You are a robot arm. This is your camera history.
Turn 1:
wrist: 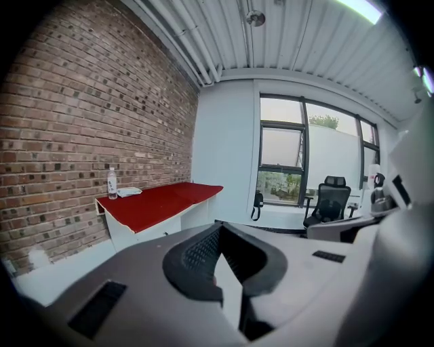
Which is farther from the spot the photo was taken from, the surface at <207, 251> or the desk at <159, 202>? That's the desk at <159, 202>.
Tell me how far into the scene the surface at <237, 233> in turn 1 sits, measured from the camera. Maybe 3 inches.
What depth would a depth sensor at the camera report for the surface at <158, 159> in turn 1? I'd estimate 43 inches.
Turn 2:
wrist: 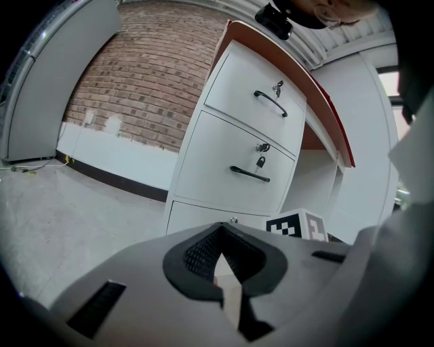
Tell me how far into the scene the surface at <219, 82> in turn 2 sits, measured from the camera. I'd estimate 7 inches.
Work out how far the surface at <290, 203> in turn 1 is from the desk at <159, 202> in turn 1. About 82 inches apart.
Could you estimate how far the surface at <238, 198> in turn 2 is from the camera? Roughly 9 inches from the viewpoint.
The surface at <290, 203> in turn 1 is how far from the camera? The depth is 66 inches.
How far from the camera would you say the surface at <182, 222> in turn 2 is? Depth: 8 inches.
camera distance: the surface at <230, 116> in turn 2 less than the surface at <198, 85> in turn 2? yes
